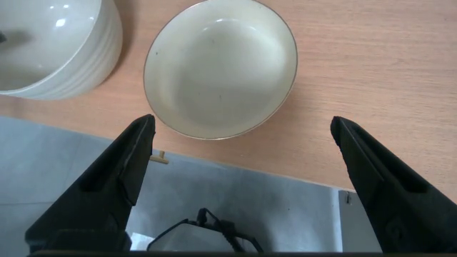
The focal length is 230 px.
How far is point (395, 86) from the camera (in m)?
0.21
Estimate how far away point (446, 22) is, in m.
0.23
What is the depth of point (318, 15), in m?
0.25
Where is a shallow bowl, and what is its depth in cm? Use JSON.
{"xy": [222, 68], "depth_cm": 25.0}
